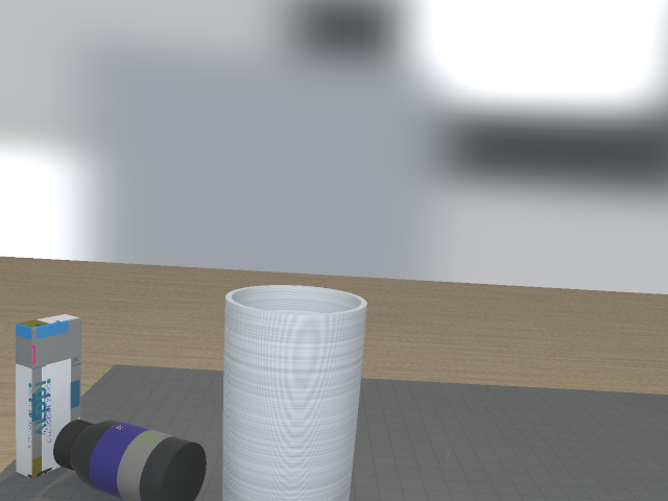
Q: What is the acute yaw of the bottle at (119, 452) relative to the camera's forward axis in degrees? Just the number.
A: 65
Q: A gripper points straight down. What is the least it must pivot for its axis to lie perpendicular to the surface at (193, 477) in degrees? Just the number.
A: 90
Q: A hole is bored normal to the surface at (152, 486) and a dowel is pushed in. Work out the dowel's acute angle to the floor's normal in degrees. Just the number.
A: 83
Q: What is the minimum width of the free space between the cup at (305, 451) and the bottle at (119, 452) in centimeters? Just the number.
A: 1.1
